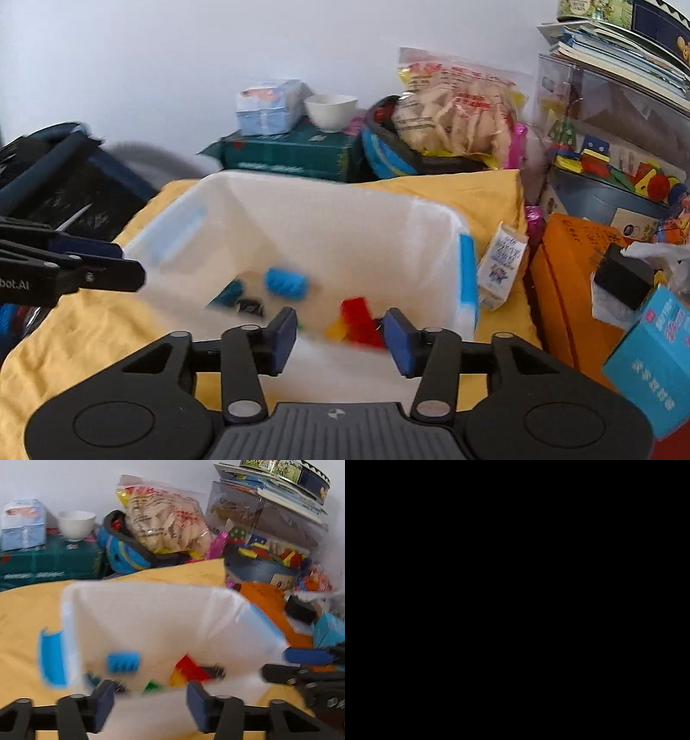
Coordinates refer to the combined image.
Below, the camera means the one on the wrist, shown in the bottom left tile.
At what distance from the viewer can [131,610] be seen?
1.106ft

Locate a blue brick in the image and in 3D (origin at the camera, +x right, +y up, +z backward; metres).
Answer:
[124, 662], at (-0.071, -0.092, -0.352)

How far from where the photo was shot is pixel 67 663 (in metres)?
0.183

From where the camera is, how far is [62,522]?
1.645ft

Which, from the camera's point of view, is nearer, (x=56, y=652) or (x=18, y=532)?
(x=56, y=652)

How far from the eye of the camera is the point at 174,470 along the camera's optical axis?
2.191 feet

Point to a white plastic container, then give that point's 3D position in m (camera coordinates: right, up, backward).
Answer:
(151, 607), at (-0.030, -0.010, -0.346)

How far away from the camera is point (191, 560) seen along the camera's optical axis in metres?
0.646

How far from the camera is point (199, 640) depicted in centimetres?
42.3

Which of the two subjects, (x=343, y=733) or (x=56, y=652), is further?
(x=343, y=733)

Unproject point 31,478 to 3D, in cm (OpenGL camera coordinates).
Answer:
(-35.7, 33.5, -51.3)

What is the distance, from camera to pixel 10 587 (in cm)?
45.8

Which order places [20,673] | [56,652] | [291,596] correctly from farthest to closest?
[291,596] → [20,673] → [56,652]

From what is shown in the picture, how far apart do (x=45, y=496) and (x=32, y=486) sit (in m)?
0.050

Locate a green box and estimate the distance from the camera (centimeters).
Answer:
(42, 564), 47.2 centimeters

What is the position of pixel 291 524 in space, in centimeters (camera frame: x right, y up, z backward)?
(34.0, 22.1, -61.8)

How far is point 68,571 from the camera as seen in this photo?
507 mm

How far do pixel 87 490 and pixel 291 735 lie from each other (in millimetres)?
693

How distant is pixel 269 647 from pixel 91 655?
25.5 cm

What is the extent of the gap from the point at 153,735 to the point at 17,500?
643 mm
